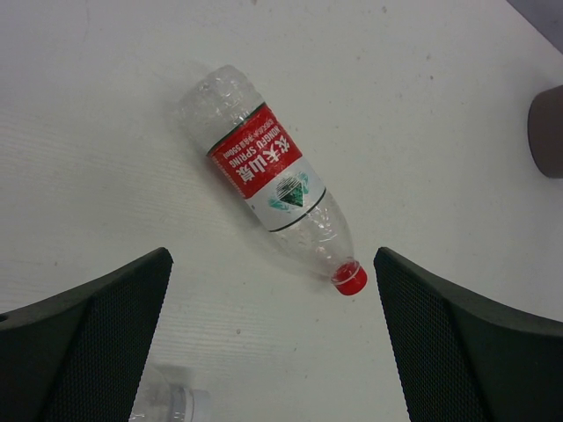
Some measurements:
I'd like to know which is nearer the camera: the cap located at (350, 277) or the bottle located at (227, 118). Should be the bottle.
What width must the gripper clear to close on the bottle located at (227, 118)? Round it. I'd put it at 6 cm.
Is the breadth of the cap located at (350, 277) smaller than 7 cm? Yes.
How long is the bottle located at (227, 118), as best you can tell? Round it. around 23 cm
